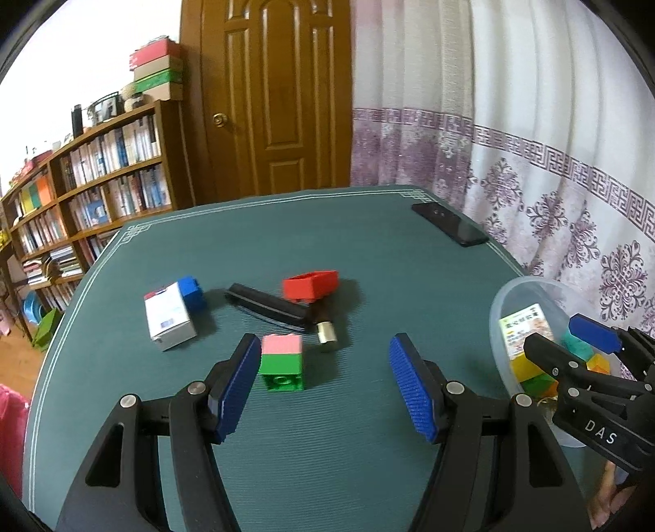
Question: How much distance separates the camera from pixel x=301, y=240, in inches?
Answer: 15 inches

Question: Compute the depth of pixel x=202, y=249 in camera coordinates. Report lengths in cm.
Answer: 38 centimetres

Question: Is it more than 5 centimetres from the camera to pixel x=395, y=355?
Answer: Yes

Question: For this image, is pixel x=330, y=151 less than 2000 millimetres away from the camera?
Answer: Yes

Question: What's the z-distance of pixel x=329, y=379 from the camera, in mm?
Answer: 207 millimetres

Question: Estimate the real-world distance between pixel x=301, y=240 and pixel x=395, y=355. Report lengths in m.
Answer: 0.30 metres

